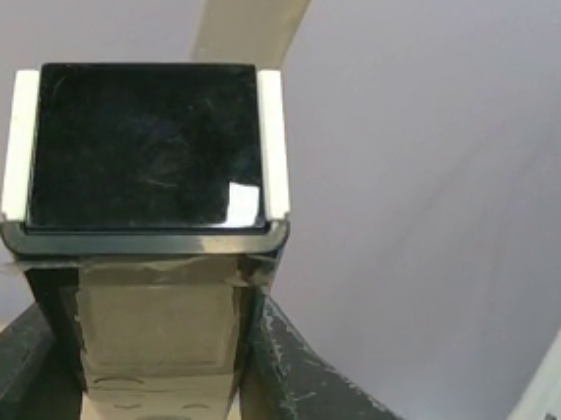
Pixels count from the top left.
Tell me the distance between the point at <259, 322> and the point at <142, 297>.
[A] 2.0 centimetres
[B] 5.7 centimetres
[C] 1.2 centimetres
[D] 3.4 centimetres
D
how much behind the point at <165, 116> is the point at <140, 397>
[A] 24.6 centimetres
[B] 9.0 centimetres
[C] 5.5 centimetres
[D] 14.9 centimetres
C
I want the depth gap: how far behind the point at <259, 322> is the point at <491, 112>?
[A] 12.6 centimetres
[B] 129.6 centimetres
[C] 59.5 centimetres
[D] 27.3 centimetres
C
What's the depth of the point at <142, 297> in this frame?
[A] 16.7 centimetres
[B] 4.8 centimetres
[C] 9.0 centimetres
C
